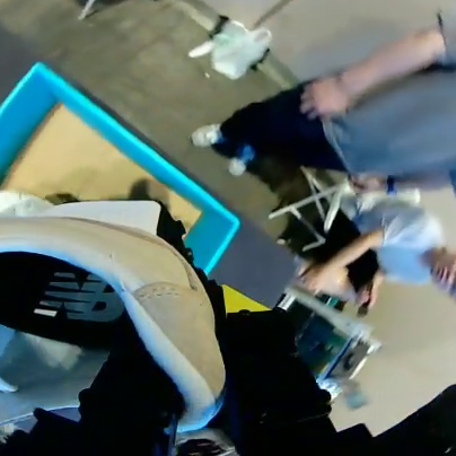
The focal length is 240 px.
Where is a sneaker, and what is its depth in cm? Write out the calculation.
Pixel: (208, 136)
Endpoints: (192, 139), (220, 132)
Size in pixels = sqrt((220 - 192)**2 + (139 - 132)**2) = 29 px
True size ~ 14.8 cm
Depth = focal length * true size / size in pixels = 240 * 14.8 / 29 = 122.5 cm
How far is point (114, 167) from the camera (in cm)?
40.0
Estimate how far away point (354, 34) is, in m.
0.762
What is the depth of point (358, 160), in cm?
58.6
